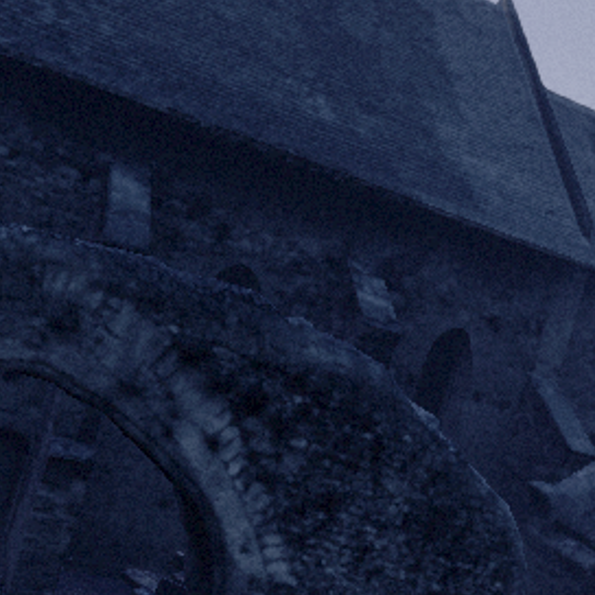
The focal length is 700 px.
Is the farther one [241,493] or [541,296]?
[541,296]

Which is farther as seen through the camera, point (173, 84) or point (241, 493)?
point (173, 84)

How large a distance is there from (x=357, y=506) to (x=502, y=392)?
7401 mm

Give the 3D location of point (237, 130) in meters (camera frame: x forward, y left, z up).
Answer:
(10.52, 0.95, 2.54)

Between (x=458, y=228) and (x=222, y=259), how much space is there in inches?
175

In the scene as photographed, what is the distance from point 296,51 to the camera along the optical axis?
12852mm

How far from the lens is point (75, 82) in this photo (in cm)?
921

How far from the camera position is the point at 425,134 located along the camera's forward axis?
1365 centimetres

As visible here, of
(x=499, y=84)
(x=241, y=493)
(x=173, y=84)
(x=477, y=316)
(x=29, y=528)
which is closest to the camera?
(x=241, y=493)

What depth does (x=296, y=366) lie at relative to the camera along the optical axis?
6.83 m

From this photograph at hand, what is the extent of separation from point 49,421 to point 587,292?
10735 millimetres

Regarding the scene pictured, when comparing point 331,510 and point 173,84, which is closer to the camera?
point 331,510

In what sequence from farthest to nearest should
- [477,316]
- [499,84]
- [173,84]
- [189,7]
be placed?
1. [499,84]
2. [477,316]
3. [189,7]
4. [173,84]

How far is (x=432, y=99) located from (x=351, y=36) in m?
2.01

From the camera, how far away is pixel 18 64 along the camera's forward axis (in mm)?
9375

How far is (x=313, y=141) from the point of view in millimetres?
11723

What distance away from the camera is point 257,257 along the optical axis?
11.4 metres

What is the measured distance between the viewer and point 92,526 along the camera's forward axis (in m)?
10.7

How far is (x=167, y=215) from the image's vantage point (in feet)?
35.0

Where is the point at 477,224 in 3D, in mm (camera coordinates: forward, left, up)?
(12738, -2910, 1276)

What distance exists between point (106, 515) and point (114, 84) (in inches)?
259

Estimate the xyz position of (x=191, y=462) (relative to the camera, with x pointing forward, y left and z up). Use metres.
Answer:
(6.53, 1.01, -1.53)

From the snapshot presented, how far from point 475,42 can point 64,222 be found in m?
10.9
